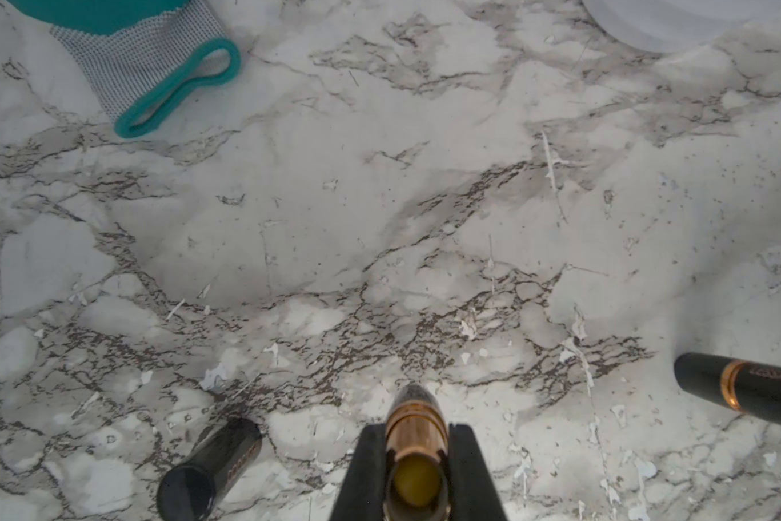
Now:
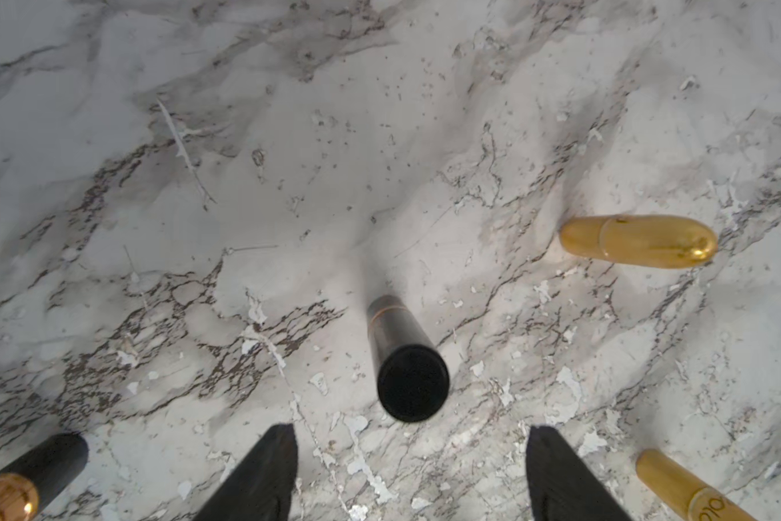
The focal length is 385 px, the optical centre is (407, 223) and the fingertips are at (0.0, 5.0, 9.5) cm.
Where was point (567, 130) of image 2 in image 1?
out of view
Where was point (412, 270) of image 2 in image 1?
[722, 337]
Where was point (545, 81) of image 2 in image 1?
out of view
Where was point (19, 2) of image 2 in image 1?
[465, 37]
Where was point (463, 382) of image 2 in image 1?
[754, 467]
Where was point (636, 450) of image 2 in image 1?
out of view
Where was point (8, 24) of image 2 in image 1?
[454, 50]
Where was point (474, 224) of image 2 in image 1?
out of view
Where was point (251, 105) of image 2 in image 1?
[611, 153]
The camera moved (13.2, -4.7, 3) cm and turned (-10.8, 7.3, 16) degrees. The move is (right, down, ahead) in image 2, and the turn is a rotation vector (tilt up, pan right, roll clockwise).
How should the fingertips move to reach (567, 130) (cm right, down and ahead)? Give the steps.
In image 1: out of view, so can't triangulate
Estimated depth ~ 19.3 cm
Right of the camera ~ 8.0 cm
Down from the camera ~ -4.3 cm
From the fingertips = (right, down, depth) - fingertips = (8.0, -4.3, 19.3) - (0.0, 5.0, 9.5) = (8.0, -9.3, 9.8) cm
Would the fingertips close on that exact spot? no
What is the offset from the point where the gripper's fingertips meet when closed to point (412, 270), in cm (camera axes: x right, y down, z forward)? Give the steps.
In image 1: (722, 337)
Lens distortion: small
Without the rotation = (722, 337) rotated by (10.8, -7.3, -16) degrees = (651, 181)
Disparity in x = 651 - 412 = 239 px
Pixels from centre = 651 - 407 = 244 px
Depth = (focal length * move right - pixels from centre * move ahead) / disparity = (385 * 13.2 - 244 * 3) / 239 = (5082 - 732) / 239 = 4350 / 239 = 18.2 cm
Right of the camera = (x - centre x) * depth / focal length = (412 - 407) * 18.2 / 385 = 0.2 cm
Down from the camera = (y - centre y) * depth / focal length = (270 - 223) * 18.2 / 385 = 2.2 cm
From the fingertips = (right, down, depth) - fingertips = (0.2, 2.2, 18.2) - (0.0, 5.0, 9.5) = (0.2, -2.8, 8.7) cm
Would the fingertips close on that exact spot? no
